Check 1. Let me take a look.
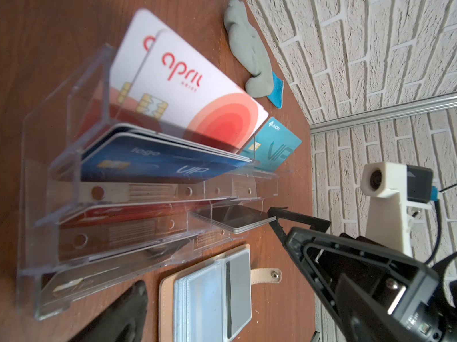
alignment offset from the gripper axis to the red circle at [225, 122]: 0.9 centimeters left; 6.4 centimeters up
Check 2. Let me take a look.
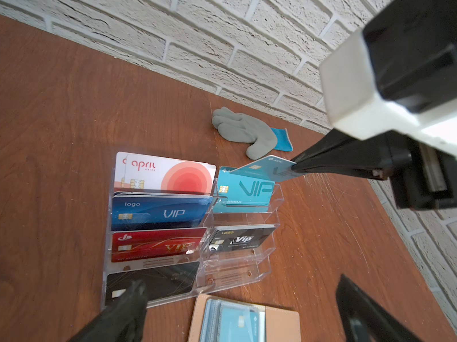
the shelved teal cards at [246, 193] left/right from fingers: 0.7 centimeters right
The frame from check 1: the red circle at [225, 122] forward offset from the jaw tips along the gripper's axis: 5.6 centimeters
